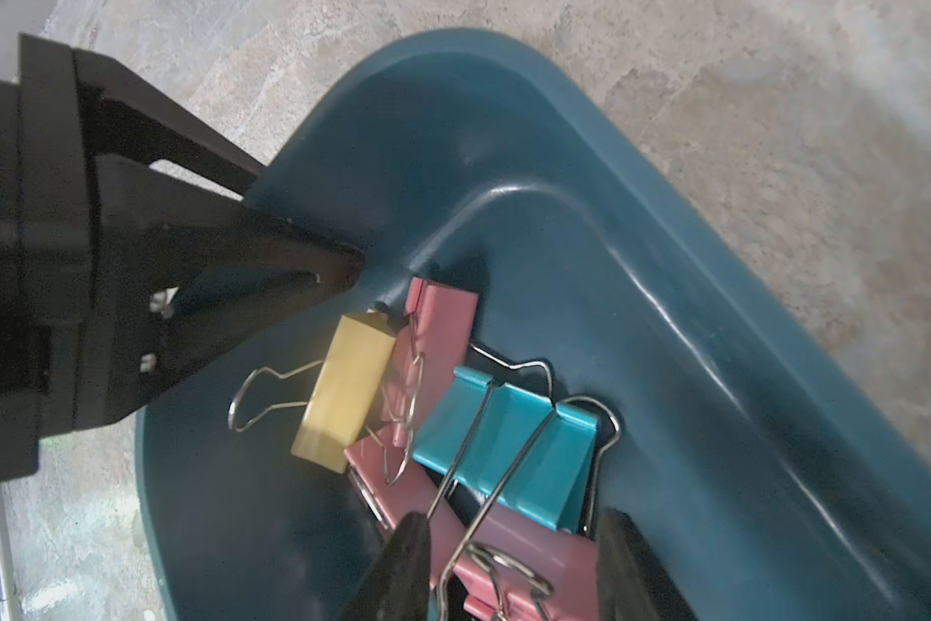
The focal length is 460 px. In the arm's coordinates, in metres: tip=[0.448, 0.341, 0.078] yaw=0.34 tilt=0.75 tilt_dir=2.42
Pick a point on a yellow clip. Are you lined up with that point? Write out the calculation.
Yellow clip: at (356, 362)
Going straight down, the gripper lands at: (569, 488)
Offset right in the picture ~ -0.076 m
Offset up in the picture ~ 0.031 m
Picture right, in the arm's axes = (cos(yaw), sin(yaw)) = (cos(0.34), sin(0.34)) = (0.943, 0.333)
Picture up, in the arm's axes = (-sin(yaw), cos(yaw)) = (-0.333, 0.943)
Move = offset right * picture right + offset up * picture up = -0.076 * (0.943, 0.333) + 0.031 * (-0.333, 0.943) = (-0.082, 0.004) m
New position = tip + move = (0.448, 0.341) + (-0.082, 0.004) = (0.366, 0.345) m
Distance to move = sqrt((-0.082)**2 + 0.004**2) = 0.082 m
Lined up (within 0.02 m)? 0.082 >= 0.02, so no
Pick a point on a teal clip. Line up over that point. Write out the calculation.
Teal clip: at (543, 491)
Going straight down, the gripper lands at: (569, 488)
Offset right in the picture ~ -0.007 m
Offset up in the picture ~ -0.001 m
Picture right, in the arm's axes = (cos(yaw), sin(yaw)) = (cos(0.34), sin(0.34)) = (0.943, 0.333)
Picture up, in the arm's axes = (-sin(yaw), cos(yaw)) = (-0.333, 0.943)
Move = offset right * picture right + offset up * picture up = -0.007 * (0.943, 0.333) + (-0.001) * (-0.333, 0.943) = (-0.006, -0.003) m
New position = tip + move = (0.448, 0.341) + (-0.006, -0.003) = (0.442, 0.338) m
Distance to move = sqrt((-0.006)**2 + (-0.003)**2) = 0.007 m
Lined up before the move (within 0.02 m)? 0.007 < 0.02, so yes
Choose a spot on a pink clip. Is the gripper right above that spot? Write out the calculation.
Pink clip: at (433, 336)
Going straight down, the gripper lands at: (569, 488)
Offset right in the picture ~ -0.047 m
Offset up in the picture ~ 0.039 m
Picture right, in the arm's axes = (cos(yaw), sin(yaw)) = (cos(0.34), sin(0.34)) = (0.943, 0.333)
Picture up, in the arm's axes = (-sin(yaw), cos(yaw)) = (-0.333, 0.943)
Move = offset right * picture right + offset up * picture up = -0.047 * (0.943, 0.333) + 0.039 * (-0.333, 0.943) = (-0.057, 0.021) m
New position = tip + move = (0.448, 0.341) + (-0.057, 0.021) = (0.391, 0.362) m
Distance to move = sqrt((-0.057)**2 + 0.021**2) = 0.061 m
Lined up (within 0.02 m)? 0.061 >= 0.02, so no
